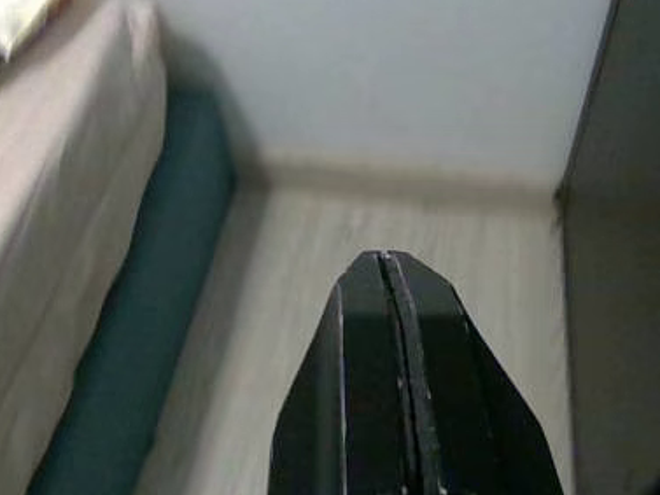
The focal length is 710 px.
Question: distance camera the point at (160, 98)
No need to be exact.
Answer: Around 86 cm

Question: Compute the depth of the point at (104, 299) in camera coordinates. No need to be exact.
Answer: Around 75 cm

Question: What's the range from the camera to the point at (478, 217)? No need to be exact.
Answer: Around 104 cm

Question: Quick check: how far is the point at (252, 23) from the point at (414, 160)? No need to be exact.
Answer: Around 29 cm

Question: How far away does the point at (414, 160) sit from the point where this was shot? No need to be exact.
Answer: Around 99 cm

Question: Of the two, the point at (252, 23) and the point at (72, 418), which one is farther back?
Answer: The point at (252, 23)

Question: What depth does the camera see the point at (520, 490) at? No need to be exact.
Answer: Around 7 cm

